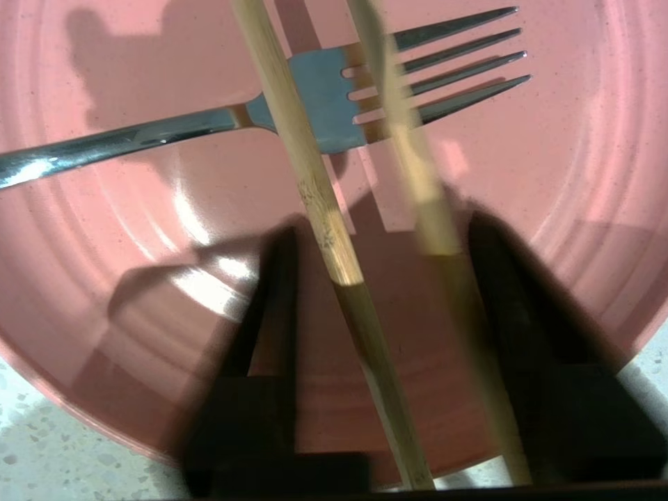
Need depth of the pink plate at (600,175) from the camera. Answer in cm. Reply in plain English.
Somewhere near 13 centimetres.
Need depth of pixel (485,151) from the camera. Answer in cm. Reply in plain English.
Somewhere near 13 centimetres.
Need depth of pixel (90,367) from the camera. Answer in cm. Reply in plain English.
Somewhere near 12 centimetres.
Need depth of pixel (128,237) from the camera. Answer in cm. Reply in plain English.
Somewhere near 13 centimetres.
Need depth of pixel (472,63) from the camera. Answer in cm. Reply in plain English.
Somewhere near 13 centimetres.
